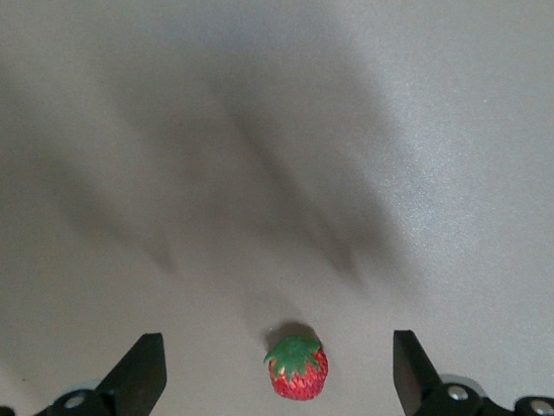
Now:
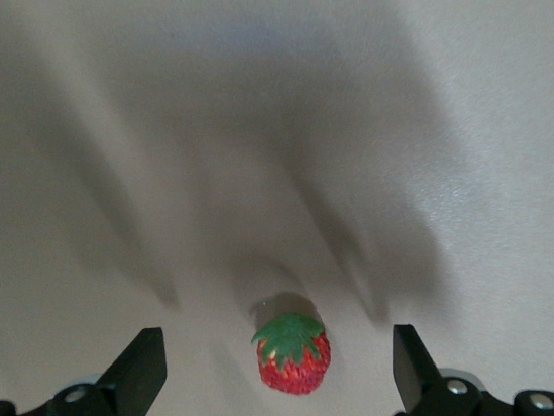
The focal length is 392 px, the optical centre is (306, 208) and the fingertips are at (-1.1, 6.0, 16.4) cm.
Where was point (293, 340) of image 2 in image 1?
[297, 357]
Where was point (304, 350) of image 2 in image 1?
[306, 364]
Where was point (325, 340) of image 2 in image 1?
[322, 354]
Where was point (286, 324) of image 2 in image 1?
[290, 345]
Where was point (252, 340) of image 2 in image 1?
[264, 360]
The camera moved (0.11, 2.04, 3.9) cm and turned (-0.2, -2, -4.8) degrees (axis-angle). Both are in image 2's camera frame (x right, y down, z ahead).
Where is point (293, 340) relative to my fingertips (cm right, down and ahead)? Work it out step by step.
In image 1: (297, 357)
Lens distortion: small
With the camera's turn undone = (297, 357) rotated by (0.2, 2, 4.8) degrees = (298, 355)
Disparity in y = 355 - 340 = 15 px
Pixels from centre = 355 - 208 = 147 px
Depth = (focal length * move down - pixels from centre * move ahead) / disparity = (392 * 2.04 - 147 * 3.9) / 15 = (799.68 - 573.3) / 15 = 226.38 / 15 = 15.1 cm
Right of the camera = (x - centre x) * depth / focal length = (293 - 306) * 15.1 / 392 = -0.5 cm
Down from the camera = (y - centre y) * depth / focal length = (340 - 208) * 15.1 / 392 = 5.1 cm
From the fingertips = (right, down, depth) - fingertips = (-0.5, 5.1, 15.1) - (-1.1, 6.0, 16.4) = (0.6, -0.9, -1.3) cm
Between the fingers? yes
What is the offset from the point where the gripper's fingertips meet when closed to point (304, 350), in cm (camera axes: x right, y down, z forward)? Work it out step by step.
In image 1: (306, 364)
Lens distortion: small, but the shift is too small to rely on once the turn is undone
Depth by eye ~ 14.5 cm
Right of the camera = (x - centre x) * depth / focal length = (304 - 306) * 14.5 / 392 = -0.1 cm
Down from the camera = (y - centre y) * depth / focal length = (350 - 208) * 14.5 / 392 = 5.3 cm
From the fingertips = (right, down, depth) - fingertips = (-0.1, 5.3, 14.5) - (-1.1, 6.0, 16.4) = (1.0, -0.7, -1.9) cm
Between the fingers? yes
